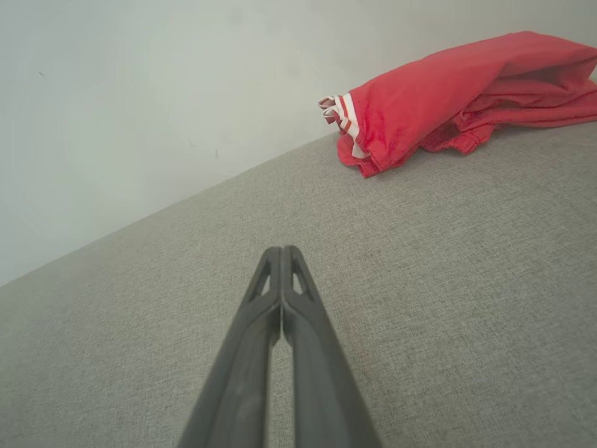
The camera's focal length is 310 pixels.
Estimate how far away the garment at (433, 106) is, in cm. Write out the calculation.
Real span ≈ 20.4 cm
Opposite edges: (339, 129), (595, 67)
Span in the image = √((595 - 339)² + (129 - 67)²) = 263 px
Depth = focal length × real span / span in the image = 310 × 20.4 / 263 = 24.0 cm
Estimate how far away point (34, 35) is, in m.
0.465
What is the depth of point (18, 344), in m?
0.311
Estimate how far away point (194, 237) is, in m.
0.335
